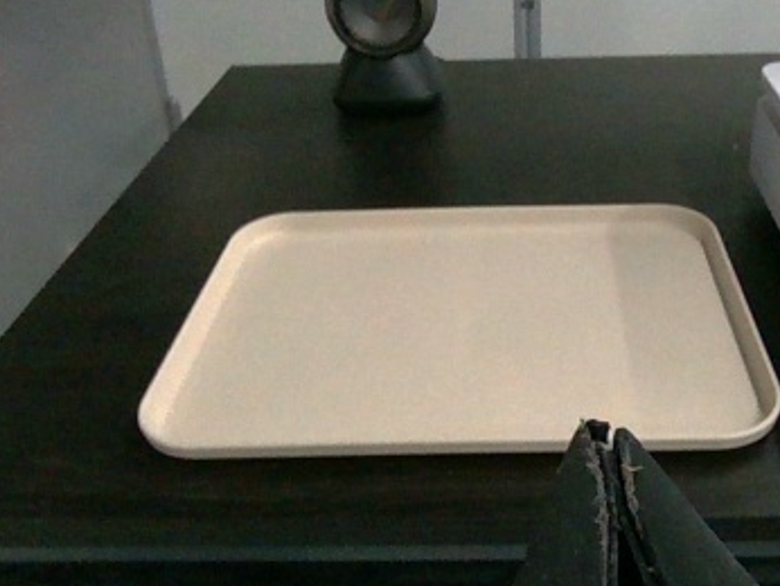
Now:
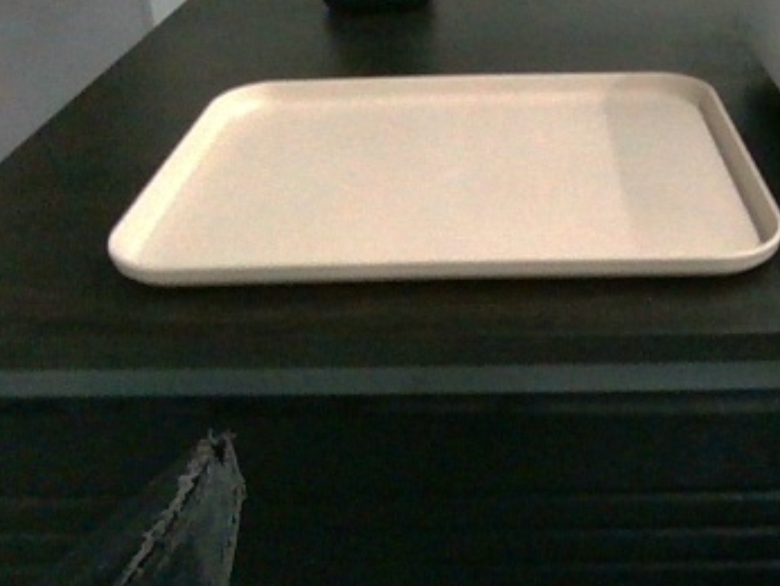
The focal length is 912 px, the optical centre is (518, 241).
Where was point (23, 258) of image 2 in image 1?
[57, 420]
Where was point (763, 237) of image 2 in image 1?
[762, 410]
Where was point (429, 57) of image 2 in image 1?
[441, 170]
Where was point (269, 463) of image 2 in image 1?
out of view
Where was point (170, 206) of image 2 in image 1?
[195, 359]
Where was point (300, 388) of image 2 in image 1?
[324, 562]
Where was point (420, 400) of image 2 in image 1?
[437, 573]
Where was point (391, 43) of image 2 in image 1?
[402, 156]
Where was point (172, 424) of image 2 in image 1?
out of view
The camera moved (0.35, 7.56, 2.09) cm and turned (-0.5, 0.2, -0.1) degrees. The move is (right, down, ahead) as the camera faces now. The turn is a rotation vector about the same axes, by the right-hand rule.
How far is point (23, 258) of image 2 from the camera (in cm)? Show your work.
Match in image 1: (57, 420)
Lens distortion: small
Without the rotation = (57, 420) rotated by (0.5, -0.2, 0.1) degrees = (53, 411)
Parallax in y = 411 − 258 = 153 px
Pixels from centre = 411 − 241 = 170 px
Depth = (focal length × move down − pixels from centre × move ahead) / parallax = (912 × 7.56 − 170 × 2.09) / 153 = (6894.72 − 355.3) / 153 = 6539.42 / 153 = 42.7 cm
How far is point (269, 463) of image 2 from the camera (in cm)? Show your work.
Match in image 1: out of view, so can't triangulate
Estimated depth ≈ 38.7 cm
